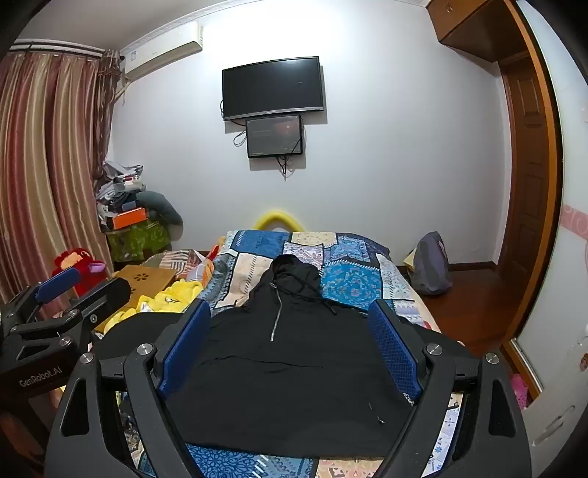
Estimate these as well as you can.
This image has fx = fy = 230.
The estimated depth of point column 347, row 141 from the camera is 1.46 metres.
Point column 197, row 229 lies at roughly 1.88 metres from the camera.
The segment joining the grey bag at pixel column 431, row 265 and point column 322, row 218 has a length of 0.90 metres.
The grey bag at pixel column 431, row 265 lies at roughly 1.40 metres from the camera.
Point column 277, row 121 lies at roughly 1.41 metres from the camera.
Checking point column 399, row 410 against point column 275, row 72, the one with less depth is point column 399, row 410.
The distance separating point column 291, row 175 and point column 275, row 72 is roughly 0.80 metres.
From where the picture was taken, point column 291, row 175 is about 1.61 metres away.
